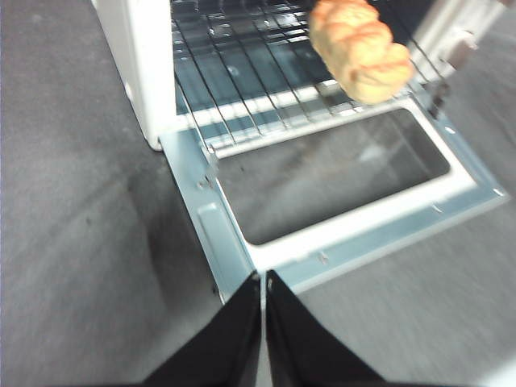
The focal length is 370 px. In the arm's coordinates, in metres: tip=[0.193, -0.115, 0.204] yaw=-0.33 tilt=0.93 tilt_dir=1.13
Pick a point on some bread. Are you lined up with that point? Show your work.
Bread: pixel (360, 50)
Going straight down, the gripper lands at: (228, 363)
Gap right in the image ≈ 0.090 m
Gap up in the image ≈ 0.223 m
Image right, in the arm's axes = (cos(yaw), sin(yaw)) = (cos(-0.33), sin(-0.33)) = (0.946, -0.324)
Image up, in the arm's axes = (-sin(yaw), cos(yaw)) = (0.324, 0.946)
Move = gap right · image right + gap up · image up = 0.090 · (0.946, -0.324) + 0.223 · (0.324, 0.946) = (0.157, 0.182) m
Goal = tip + move = (0.193, -0.115) + (0.157, 0.182) = (0.350, 0.067) m
Distance to move = √(0.157² + 0.182²) = 0.240 m
Lined up (within 0.02 m)? 0.240 ≥ 0.02, so no
